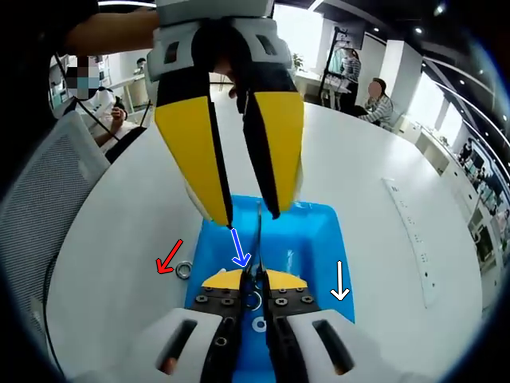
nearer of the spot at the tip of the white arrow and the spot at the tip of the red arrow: spot at the tip of the white arrow
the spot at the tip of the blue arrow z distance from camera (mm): 159
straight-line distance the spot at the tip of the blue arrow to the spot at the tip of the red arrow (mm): 89
